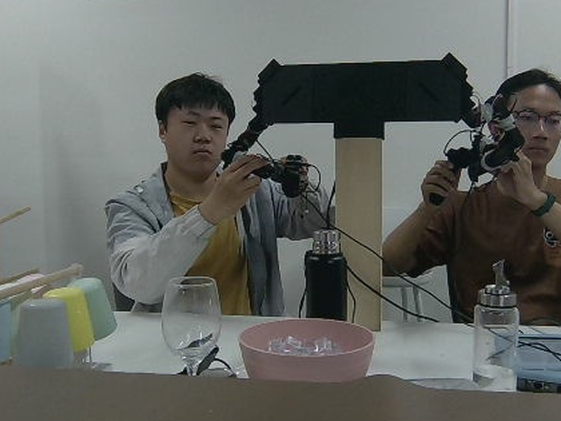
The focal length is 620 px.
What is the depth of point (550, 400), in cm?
62.5
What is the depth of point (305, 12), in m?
2.54
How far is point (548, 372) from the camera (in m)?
0.93
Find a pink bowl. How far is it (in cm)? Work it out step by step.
Pixel: (265, 365)
Edge pixels: (241, 350), (371, 350)
Apparent size = 371 − 241 = 130 px
Actual size ≈ 17.6 cm
Depth = focal length × actual size ÷ apparent size = 620 × 17.6 ÷ 130 = 83.9 cm
